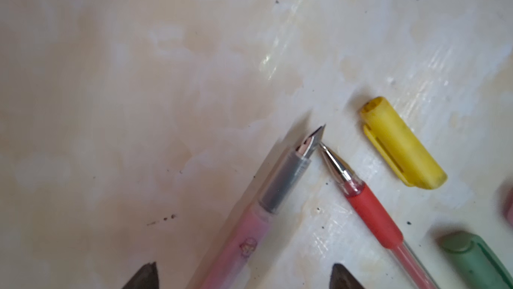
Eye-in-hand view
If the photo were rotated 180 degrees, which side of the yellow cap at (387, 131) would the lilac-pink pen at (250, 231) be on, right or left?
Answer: Right
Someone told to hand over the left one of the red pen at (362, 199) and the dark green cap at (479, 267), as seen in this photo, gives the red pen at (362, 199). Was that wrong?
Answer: No
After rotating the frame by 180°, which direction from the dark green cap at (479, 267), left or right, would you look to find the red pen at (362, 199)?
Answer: Right
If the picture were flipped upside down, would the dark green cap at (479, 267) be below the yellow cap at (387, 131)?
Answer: No
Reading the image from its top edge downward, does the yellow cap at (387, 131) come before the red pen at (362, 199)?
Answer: Yes
